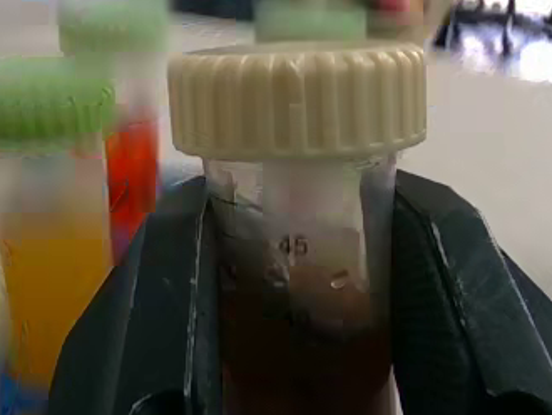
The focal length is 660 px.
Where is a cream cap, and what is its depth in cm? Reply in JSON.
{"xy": [275, 99], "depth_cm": 7.3}
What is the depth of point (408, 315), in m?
0.077
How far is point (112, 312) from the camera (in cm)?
6.7
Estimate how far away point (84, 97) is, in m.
0.143
